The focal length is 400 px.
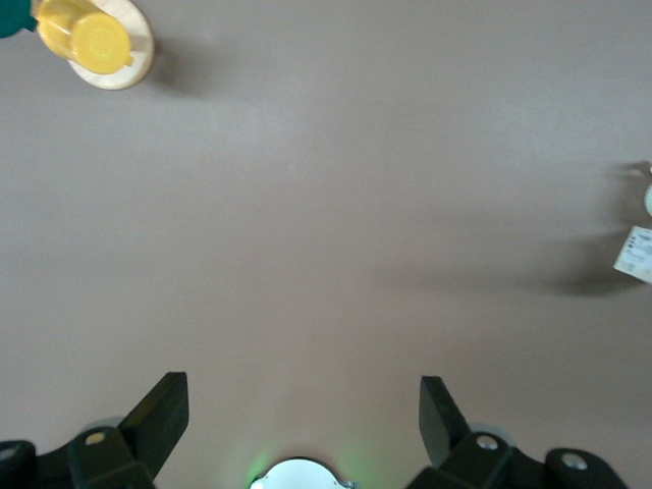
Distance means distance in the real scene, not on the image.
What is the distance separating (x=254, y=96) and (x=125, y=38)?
0.182 meters

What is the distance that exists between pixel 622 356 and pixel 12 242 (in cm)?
103.1

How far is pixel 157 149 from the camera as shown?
0.607m

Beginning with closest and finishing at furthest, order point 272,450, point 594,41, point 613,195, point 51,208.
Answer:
point 594,41 → point 613,195 → point 51,208 → point 272,450

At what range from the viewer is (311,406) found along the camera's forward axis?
696 mm

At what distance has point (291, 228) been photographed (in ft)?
2.055

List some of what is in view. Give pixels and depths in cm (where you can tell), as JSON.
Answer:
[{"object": "round wooden coaster", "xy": [137, 62]}, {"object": "yellow cup", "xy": [86, 36], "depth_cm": 42.4}, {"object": "milk", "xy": [634, 256], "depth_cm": 57.6}]

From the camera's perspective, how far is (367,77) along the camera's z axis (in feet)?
1.870

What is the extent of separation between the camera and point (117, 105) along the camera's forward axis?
595 millimetres

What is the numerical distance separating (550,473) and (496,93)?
0.579 metres

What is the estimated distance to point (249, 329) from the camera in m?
0.669

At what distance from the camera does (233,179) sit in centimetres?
61.3

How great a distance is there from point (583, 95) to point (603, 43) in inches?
2.75

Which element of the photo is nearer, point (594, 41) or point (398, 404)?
point (594, 41)

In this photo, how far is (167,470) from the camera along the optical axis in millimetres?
742

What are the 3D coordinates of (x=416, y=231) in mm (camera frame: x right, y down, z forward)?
(136, -27, 618)

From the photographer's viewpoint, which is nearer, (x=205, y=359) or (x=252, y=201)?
(x=252, y=201)

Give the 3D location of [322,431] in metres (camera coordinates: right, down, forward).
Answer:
(-0.012, 0.328, 0.706)
